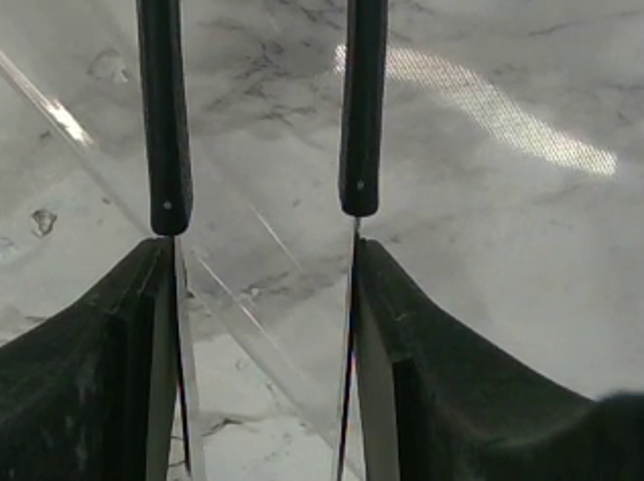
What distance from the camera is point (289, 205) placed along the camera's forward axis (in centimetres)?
20.5

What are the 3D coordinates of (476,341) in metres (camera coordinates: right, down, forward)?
(0.018, 0.012, 0.096)

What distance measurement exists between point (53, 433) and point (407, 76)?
0.14 m

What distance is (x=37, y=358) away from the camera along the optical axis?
8.9cm

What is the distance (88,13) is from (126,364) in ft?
0.35

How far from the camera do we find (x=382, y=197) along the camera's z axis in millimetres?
206

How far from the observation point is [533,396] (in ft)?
0.26

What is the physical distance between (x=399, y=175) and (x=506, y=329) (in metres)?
0.06

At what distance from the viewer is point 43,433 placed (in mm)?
70

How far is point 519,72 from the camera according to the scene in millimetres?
191

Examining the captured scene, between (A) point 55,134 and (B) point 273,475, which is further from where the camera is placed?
(B) point 273,475

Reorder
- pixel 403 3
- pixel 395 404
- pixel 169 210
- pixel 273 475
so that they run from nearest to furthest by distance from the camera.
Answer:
pixel 395 404, pixel 169 210, pixel 403 3, pixel 273 475

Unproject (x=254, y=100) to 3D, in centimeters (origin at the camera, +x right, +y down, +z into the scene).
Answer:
(-1.6, -3.4, 19.0)

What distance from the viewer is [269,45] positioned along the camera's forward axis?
183mm

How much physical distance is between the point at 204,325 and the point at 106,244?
0.04 meters

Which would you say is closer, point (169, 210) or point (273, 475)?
point (169, 210)

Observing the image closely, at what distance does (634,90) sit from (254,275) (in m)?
0.11

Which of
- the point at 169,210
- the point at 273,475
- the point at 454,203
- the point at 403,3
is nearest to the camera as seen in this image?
the point at 169,210

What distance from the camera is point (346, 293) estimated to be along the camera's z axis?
0.22 metres

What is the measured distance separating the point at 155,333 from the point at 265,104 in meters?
0.09

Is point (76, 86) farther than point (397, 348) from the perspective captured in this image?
Yes

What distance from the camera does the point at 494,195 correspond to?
0.21 metres

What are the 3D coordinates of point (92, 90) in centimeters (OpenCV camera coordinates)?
(-5.5, -3.6, 18.6)
